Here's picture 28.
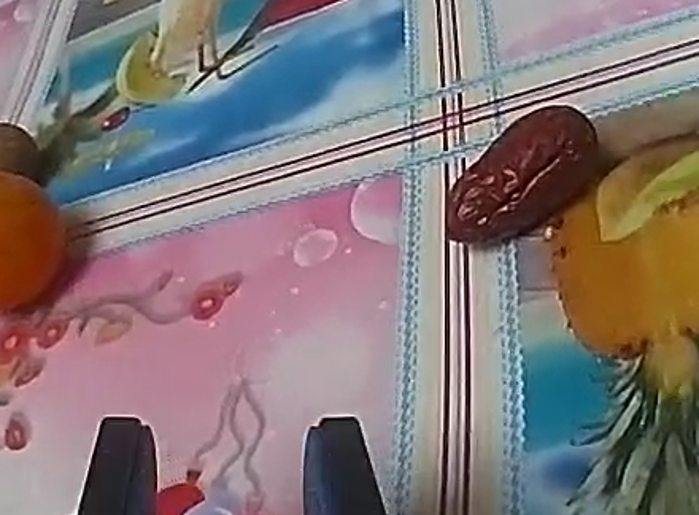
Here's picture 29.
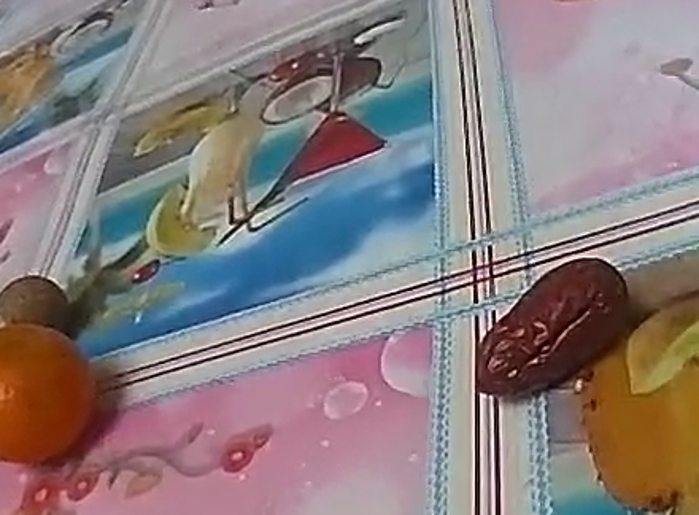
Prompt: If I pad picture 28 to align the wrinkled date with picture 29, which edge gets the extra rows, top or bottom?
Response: top

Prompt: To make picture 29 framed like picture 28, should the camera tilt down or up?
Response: down

